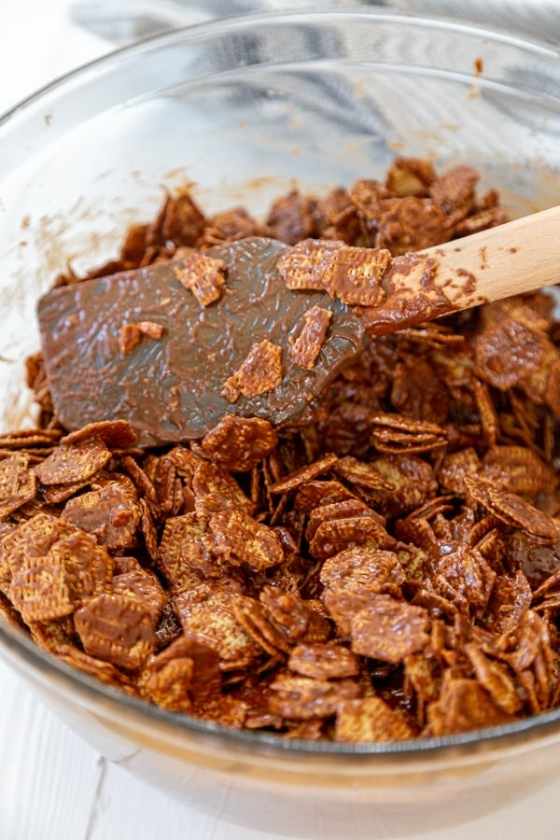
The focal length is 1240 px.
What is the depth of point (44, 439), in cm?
33.8
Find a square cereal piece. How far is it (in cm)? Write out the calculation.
Position in the image: (256, 372)
Opposite edges: (228, 401), (281, 347)
Span in pixels = sqrt((281 - 228)**2 + (401 - 347)**2) = 76 px
Actual span ~ 2.0 cm
Depth = focal length * actual span / span in pixels = 1240 * 2.0 / 76 = 32.6 cm
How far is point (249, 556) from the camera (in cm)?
30.3
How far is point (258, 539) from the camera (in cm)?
30.7
